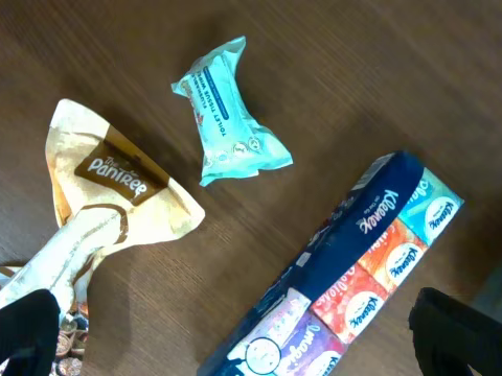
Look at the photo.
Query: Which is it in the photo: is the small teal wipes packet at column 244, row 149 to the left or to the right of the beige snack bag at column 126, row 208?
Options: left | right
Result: right
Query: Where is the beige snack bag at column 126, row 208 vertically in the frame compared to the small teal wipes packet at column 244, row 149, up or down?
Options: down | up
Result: down
